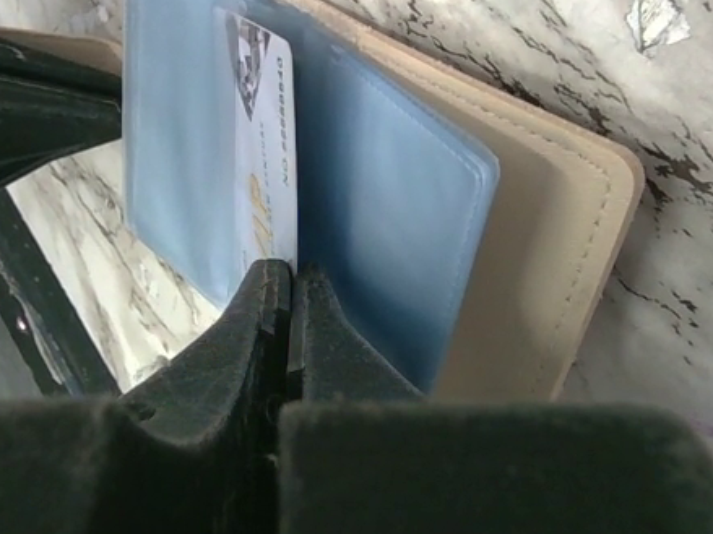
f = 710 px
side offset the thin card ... Left: 0.007 m.
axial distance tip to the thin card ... 0.038 m.
